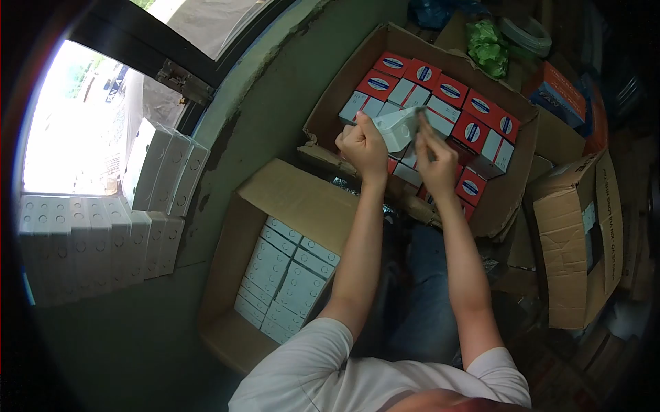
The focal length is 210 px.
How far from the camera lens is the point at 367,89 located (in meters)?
0.658

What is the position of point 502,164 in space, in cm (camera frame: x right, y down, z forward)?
(55.3, -16.3, 56.0)

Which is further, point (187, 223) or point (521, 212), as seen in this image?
point (521, 212)

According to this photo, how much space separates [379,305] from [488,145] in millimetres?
629

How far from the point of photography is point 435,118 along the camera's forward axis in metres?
0.611

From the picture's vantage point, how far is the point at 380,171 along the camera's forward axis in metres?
0.327

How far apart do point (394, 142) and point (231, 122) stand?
0.942 feet

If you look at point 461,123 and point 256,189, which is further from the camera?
point 461,123

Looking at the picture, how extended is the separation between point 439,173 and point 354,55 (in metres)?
0.474

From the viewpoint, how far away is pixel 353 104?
2.173 feet

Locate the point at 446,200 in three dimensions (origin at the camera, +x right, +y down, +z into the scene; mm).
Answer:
(176, -18, 325)

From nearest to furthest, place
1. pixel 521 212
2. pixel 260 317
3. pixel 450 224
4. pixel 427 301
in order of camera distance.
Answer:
pixel 450 224, pixel 427 301, pixel 521 212, pixel 260 317

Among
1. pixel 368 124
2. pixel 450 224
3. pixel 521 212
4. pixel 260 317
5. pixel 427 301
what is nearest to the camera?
pixel 368 124

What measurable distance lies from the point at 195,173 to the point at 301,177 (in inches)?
9.23

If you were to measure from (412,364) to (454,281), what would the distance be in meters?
0.162

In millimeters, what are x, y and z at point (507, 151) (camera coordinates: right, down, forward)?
(590, -215, 556)

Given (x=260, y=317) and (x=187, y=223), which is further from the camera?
(x=260, y=317)

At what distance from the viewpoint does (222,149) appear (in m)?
0.339

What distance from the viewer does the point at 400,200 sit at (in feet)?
1.755

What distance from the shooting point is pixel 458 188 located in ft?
2.471

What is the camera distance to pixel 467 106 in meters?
0.588

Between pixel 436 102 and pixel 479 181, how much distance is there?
0.367 m

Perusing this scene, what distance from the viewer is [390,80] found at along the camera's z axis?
64.4 cm
